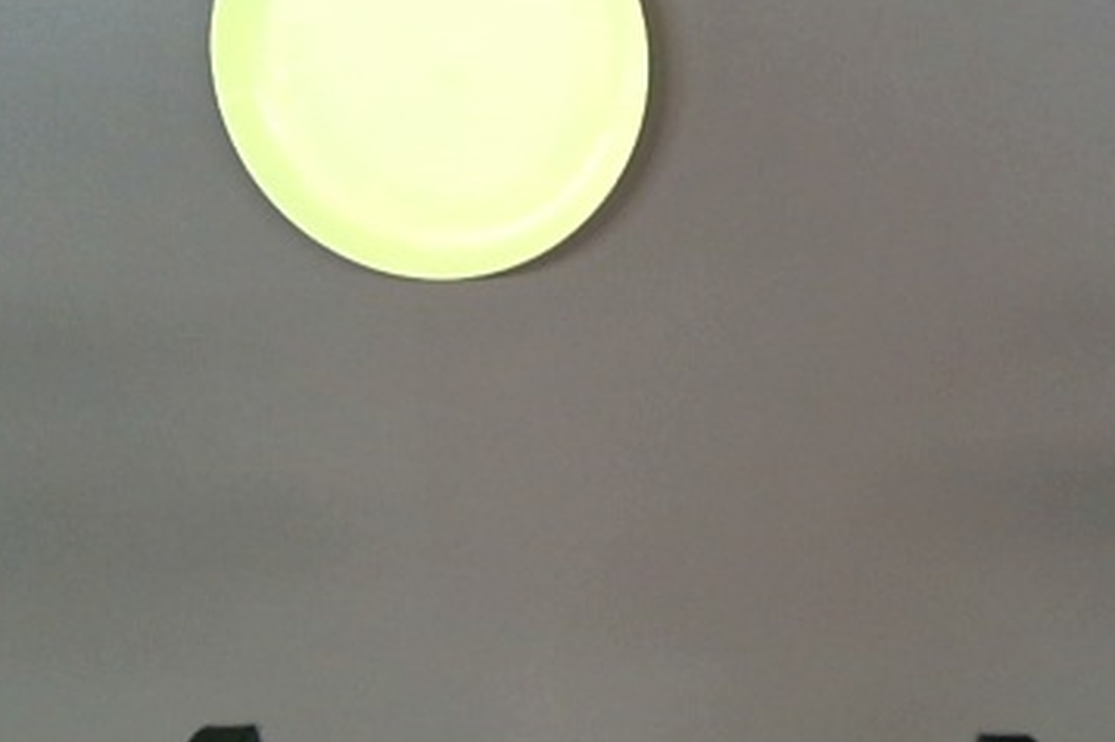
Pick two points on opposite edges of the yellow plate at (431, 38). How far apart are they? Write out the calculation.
Physical span ≈ 18.5 cm
Opposite edges: (213, 56), (646, 56)
Span in pixels = 646 − 213 = 433 px
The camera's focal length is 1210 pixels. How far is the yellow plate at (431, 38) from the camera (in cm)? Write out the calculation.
Distance from the camera = focal length × physical span ÷ span in pixels = 1210 × 18.5 ÷ 433 = 51.7 cm
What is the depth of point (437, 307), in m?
0.550
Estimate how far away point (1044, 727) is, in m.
0.594
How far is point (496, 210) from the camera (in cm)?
53.6
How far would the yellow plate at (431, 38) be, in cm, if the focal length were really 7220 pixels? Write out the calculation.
Distance from the camera = focal length × physical span ÷ span in pixels = 7220 × 18.5 ÷ 433 = 308.5 cm
